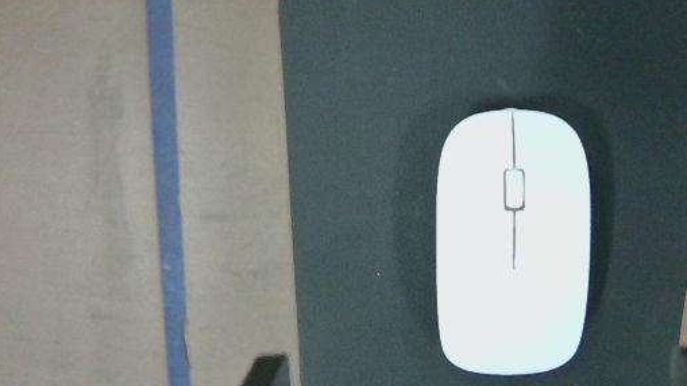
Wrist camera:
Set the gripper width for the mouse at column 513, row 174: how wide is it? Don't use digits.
Two inches
